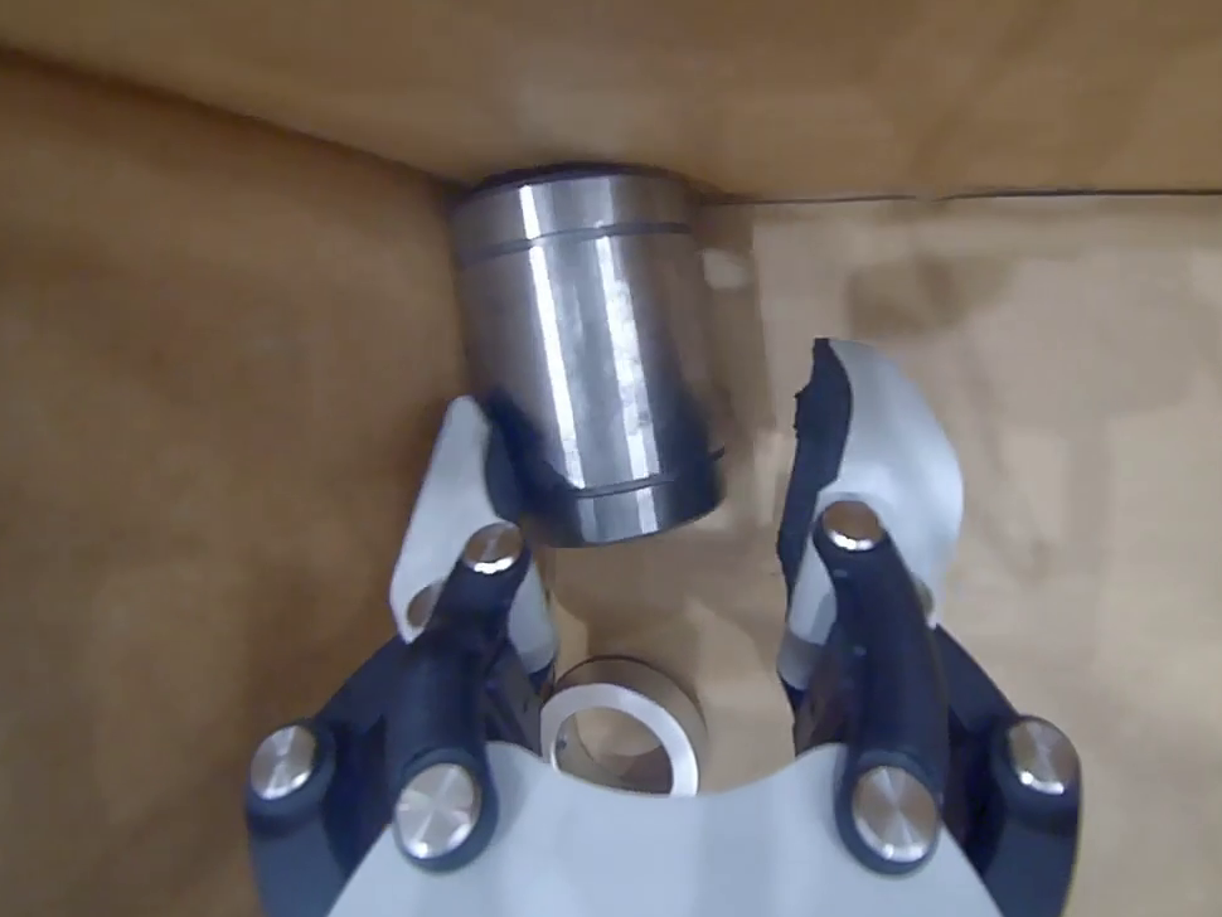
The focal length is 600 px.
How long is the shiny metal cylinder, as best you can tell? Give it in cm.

6.7

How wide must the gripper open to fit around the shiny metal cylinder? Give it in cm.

4.7

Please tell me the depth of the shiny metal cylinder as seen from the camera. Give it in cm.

10.7

